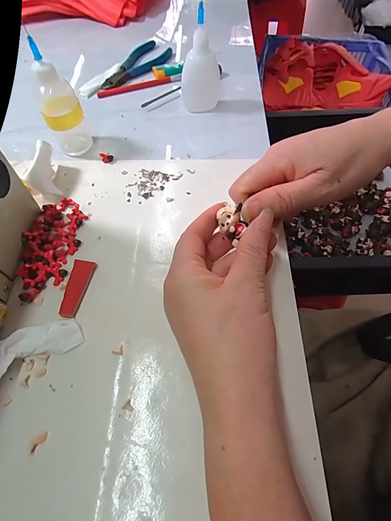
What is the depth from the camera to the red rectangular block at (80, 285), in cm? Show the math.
Edge pixels: (86, 261), (67, 318)
Real span across the line of sight: about 5.0 cm
Span in pixels = sqrt((86 - 67)^2 + (318 - 261)^2) = 60 px
Focal length: about 290 px
Depth = focal length * real span / span in pixels = 290 * 5.0 / 60 = 24.2 cm
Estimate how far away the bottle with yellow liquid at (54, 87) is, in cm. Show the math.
Edge pixels: (26, 32), (85, 152)
Real span across the line of sight: about 13.3 cm
Span in pixels = sqrt((85 - 26)^2 + (152 - 32)^2) = 134 px
Depth = focal length * real span / span in pixels = 290 * 13.3 / 134 = 28.8 cm
